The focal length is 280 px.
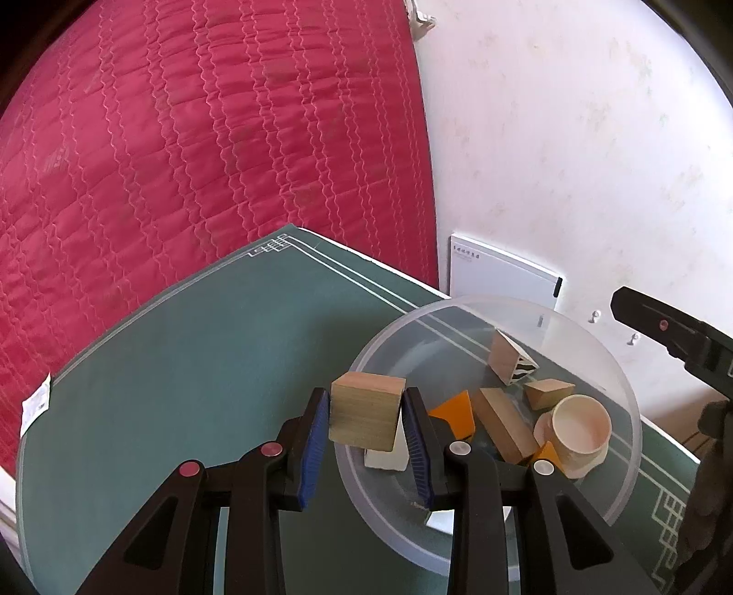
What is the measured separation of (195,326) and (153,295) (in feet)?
0.78

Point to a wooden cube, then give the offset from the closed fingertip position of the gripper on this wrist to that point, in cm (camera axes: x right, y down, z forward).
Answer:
[364,410], offset (-0.2, 0.3, -1.3)

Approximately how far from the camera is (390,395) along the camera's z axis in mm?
114

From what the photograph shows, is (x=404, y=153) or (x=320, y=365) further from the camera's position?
(x=404, y=153)

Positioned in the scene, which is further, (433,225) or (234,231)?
(433,225)

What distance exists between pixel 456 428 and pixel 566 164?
69.1cm

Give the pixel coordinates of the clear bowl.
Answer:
(627, 403)

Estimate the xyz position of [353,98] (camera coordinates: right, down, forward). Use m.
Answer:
(-0.038, -0.539, 0.522)

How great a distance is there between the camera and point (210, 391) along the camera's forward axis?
0.806 feet

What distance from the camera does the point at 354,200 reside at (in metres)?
0.66

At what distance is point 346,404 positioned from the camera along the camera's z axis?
0.12 m

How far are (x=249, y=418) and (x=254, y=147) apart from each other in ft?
1.69

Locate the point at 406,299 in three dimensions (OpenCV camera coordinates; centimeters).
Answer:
(4.1, -2.6, 31.4)

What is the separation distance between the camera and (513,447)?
0.15m

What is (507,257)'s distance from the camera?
0.77 meters

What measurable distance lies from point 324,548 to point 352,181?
2.302ft

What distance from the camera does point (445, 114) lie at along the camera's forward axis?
2.120 ft

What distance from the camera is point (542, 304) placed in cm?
73.4

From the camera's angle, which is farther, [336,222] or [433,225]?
[433,225]
